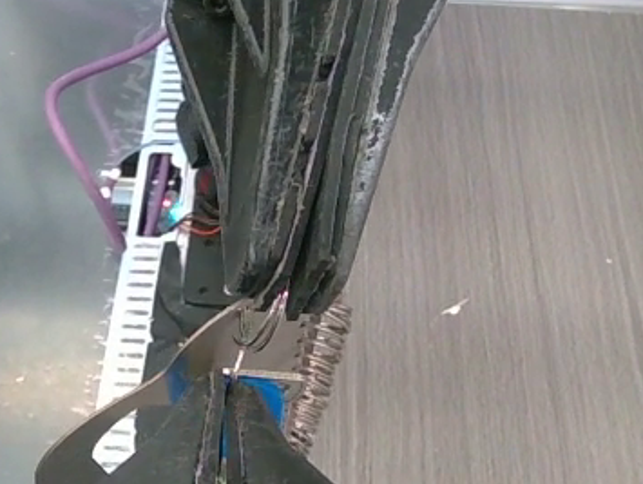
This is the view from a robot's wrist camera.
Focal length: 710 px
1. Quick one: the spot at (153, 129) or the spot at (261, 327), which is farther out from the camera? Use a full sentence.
Checking the spot at (261, 327) against the spot at (153, 129), the farther from the camera turns out to be the spot at (153, 129).
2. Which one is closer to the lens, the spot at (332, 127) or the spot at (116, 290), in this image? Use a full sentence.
Out of the spot at (332, 127) and the spot at (116, 290), closest to the camera is the spot at (332, 127).
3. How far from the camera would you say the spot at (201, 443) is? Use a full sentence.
The distance from the camera to the spot at (201, 443) comes out to 4.0 inches.
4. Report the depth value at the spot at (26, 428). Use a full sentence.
The camera sees the spot at (26, 428) at a depth of 17.0 inches.
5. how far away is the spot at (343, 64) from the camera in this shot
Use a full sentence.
The estimated depth of the spot at (343, 64) from the camera is 4.6 inches.
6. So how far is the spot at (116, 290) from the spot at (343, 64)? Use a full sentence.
Measured point to point, the spot at (116, 290) and the spot at (343, 64) are 16.1 inches apart.
